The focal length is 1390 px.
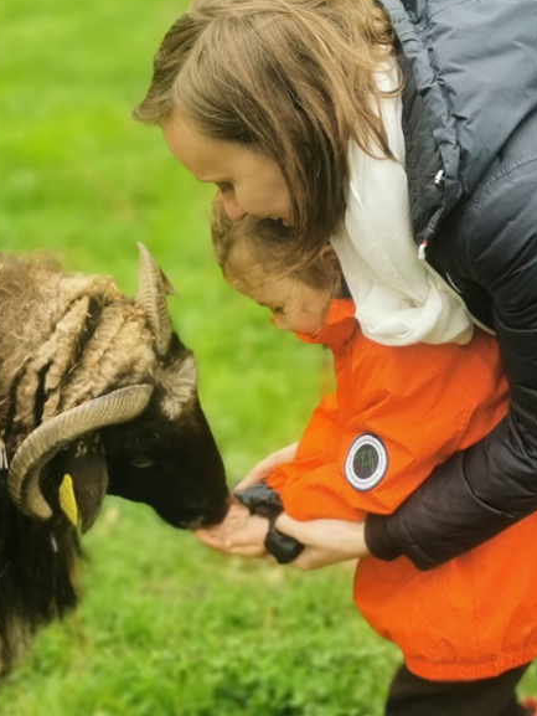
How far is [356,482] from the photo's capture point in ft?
8.55

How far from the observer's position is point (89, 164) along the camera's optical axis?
8.50 meters

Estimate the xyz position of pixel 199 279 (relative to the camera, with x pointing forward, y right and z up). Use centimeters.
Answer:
(683, -34, 38)

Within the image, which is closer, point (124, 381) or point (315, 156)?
point (315, 156)

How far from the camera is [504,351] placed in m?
2.32

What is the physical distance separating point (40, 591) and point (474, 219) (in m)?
1.60

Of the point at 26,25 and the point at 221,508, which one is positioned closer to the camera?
the point at 221,508

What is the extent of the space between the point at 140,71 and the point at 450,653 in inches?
333

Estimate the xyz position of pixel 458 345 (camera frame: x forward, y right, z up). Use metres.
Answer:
(2.55, 0.35, 0.02)

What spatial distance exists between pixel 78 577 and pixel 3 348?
817 millimetres

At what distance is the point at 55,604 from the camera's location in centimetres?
332

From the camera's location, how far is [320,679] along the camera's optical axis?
382cm

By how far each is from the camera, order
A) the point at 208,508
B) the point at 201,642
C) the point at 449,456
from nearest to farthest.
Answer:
the point at 449,456 → the point at 208,508 → the point at 201,642

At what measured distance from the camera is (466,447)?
8.48 ft

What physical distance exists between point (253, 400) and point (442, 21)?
11.4ft

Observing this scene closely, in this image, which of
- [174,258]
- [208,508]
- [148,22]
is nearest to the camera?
[208,508]

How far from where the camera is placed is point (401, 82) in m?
2.24

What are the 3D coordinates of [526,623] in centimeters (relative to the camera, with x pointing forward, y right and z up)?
(273, 51, -53)

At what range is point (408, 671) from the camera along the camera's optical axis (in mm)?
2987

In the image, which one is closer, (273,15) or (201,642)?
(273,15)

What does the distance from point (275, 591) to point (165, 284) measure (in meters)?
1.73

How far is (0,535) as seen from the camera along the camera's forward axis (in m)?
3.06

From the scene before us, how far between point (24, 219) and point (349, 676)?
4324mm
